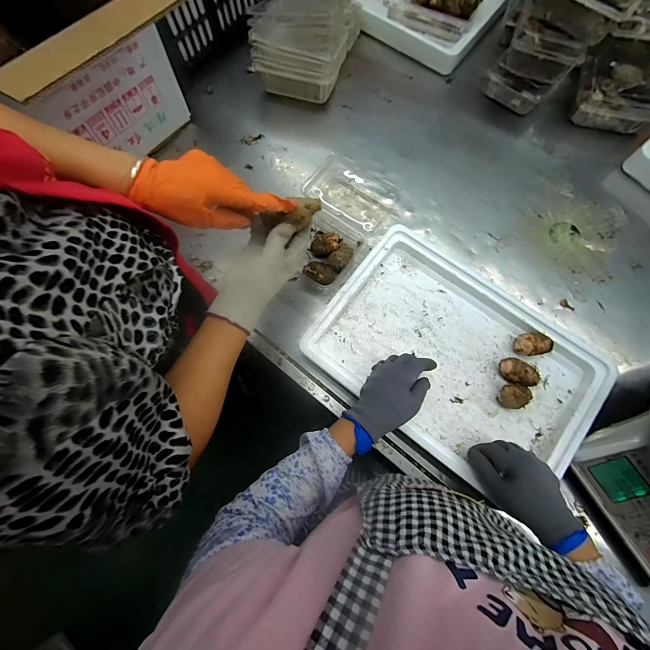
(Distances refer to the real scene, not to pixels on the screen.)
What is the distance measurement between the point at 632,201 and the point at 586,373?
420 millimetres

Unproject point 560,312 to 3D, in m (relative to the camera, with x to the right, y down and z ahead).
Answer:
(0.443, -0.024, 0.598)

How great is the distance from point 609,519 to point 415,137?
2.614 ft

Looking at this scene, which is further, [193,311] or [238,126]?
[238,126]

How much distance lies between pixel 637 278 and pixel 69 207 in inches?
34.88

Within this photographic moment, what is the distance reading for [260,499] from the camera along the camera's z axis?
37.0 centimetres

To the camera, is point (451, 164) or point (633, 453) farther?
point (451, 164)

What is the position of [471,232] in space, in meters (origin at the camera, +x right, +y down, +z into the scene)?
(0.304, -0.191, 0.660)

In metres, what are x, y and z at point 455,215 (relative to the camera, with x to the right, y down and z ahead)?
(0.274, -0.230, 0.670)

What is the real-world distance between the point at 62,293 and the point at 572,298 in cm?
75.5

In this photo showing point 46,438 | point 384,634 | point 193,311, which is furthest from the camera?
point 193,311

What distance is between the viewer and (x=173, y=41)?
67.9cm

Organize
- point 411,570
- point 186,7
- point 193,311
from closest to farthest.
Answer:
1. point 411,570
2. point 193,311
3. point 186,7

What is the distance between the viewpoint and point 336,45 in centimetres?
63.8

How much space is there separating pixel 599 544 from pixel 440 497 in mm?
455

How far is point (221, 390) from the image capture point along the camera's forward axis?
387mm

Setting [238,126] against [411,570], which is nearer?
[411,570]

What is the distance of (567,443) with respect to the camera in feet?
1.64

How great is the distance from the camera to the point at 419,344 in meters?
0.57

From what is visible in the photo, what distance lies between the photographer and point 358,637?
169 mm

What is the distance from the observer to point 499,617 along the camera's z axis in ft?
0.63

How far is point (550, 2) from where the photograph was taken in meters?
0.57

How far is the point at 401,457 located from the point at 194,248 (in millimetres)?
549
